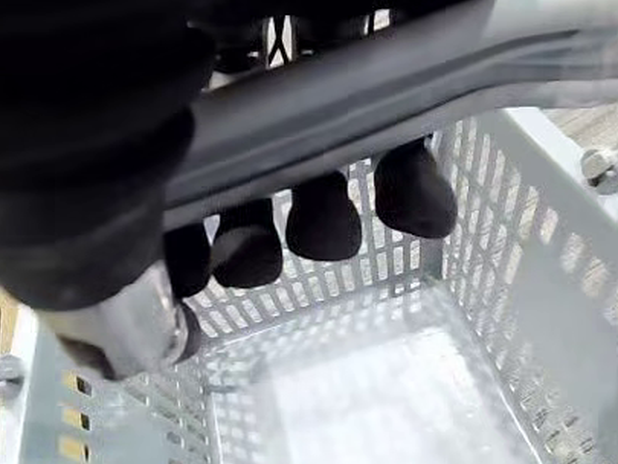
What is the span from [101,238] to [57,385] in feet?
0.606

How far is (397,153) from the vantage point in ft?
0.388

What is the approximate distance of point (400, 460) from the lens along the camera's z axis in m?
0.338

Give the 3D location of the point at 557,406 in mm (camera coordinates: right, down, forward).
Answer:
(139, 99, 286)

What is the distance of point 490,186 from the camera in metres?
0.265

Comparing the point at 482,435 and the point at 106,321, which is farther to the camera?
the point at 482,435

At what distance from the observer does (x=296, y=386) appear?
0.373 m

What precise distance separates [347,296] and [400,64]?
342 millimetres

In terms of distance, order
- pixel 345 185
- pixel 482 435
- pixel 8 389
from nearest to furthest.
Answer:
pixel 345 185 → pixel 8 389 → pixel 482 435

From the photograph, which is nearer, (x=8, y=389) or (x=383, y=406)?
(x=8, y=389)

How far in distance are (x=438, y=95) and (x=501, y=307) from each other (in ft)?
0.885

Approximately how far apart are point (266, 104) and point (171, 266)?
0.053m

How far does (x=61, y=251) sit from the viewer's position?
5.6 cm

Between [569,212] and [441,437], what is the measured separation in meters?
0.202

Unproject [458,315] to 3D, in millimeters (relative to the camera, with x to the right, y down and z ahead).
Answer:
(115, 65, 383)

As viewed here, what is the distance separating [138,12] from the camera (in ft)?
0.149

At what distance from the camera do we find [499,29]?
0.240ft

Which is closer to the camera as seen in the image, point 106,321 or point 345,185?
point 106,321

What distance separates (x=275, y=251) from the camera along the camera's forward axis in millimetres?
126

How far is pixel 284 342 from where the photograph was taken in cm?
39.2

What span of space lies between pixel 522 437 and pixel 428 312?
0.103m

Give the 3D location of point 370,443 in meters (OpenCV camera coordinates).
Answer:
(0.043, 0.154, 0.346)

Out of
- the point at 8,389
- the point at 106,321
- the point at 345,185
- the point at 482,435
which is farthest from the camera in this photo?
the point at 482,435
